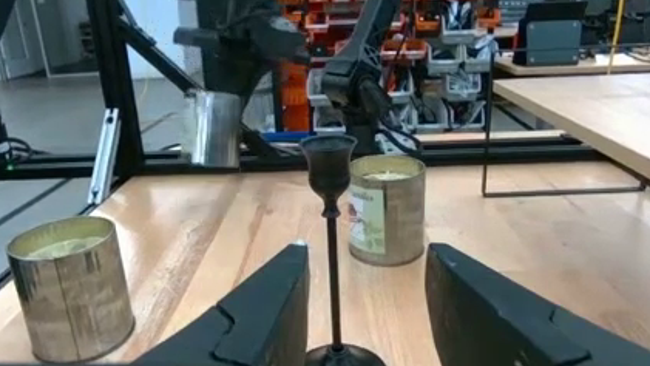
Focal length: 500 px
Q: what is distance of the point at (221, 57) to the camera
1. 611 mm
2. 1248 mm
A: 1
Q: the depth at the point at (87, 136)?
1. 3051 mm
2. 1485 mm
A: 1
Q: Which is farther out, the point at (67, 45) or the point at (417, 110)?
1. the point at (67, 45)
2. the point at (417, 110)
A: 1
